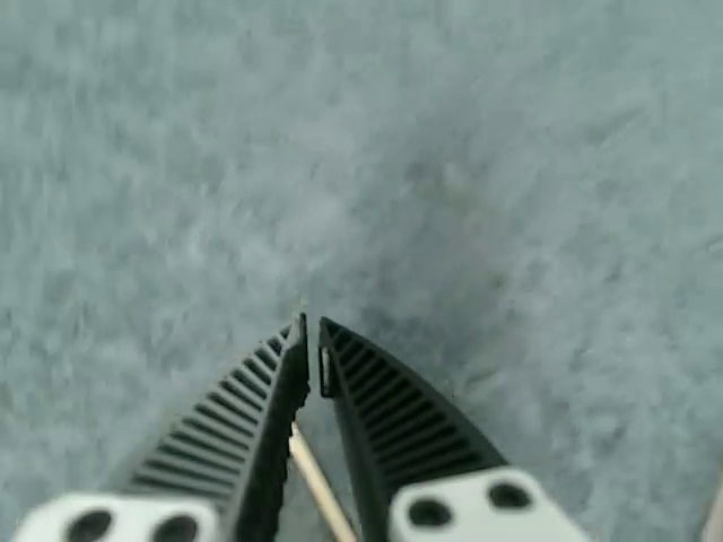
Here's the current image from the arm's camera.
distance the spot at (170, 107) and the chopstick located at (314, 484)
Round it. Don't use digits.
Fourteen centimetres
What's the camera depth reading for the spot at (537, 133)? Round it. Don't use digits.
Twenty centimetres
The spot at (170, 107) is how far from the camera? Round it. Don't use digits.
Seventeen centimetres
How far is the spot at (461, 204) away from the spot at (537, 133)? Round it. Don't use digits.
Four centimetres
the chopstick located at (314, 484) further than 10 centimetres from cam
Yes
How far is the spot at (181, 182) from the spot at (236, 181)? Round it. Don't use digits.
Two centimetres
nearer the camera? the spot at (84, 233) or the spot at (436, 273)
The spot at (84, 233)
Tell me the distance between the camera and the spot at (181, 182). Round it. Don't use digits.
Seventeen centimetres
